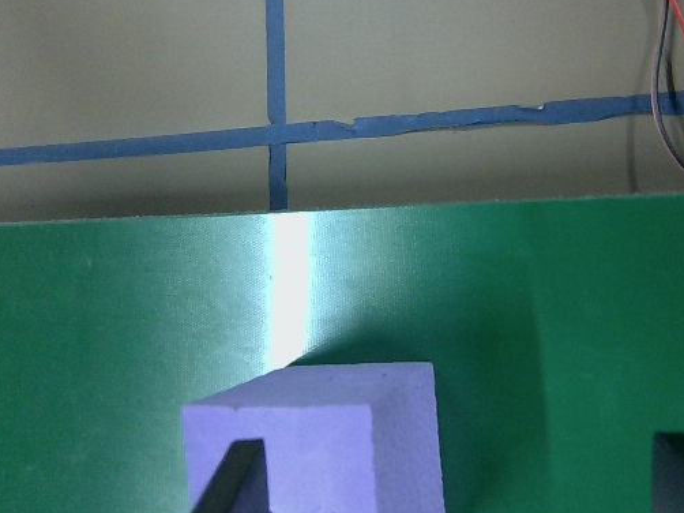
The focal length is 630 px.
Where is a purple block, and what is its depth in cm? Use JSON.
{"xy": [319, 452], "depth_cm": 17.5}
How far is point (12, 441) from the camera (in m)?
0.278
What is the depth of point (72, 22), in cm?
35.6
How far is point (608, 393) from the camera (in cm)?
20.1
